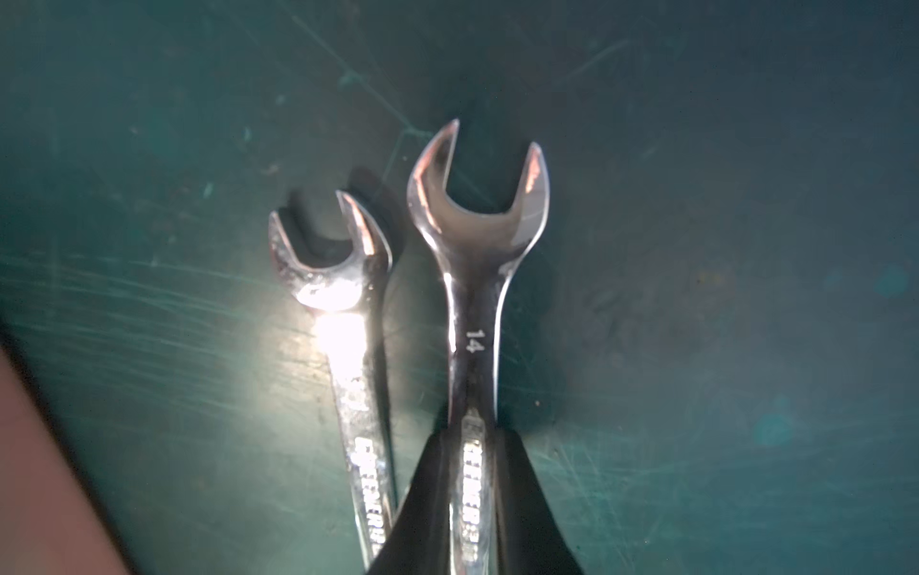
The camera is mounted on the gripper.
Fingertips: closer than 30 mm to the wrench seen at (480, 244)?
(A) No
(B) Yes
A
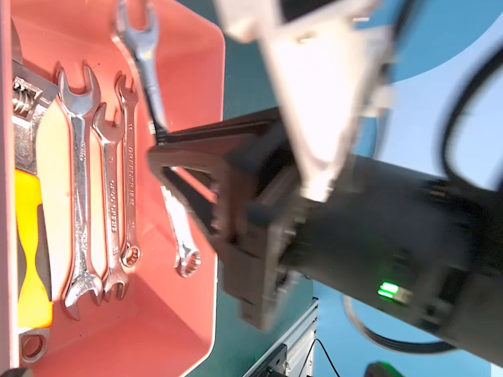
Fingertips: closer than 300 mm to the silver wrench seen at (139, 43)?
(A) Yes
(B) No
A
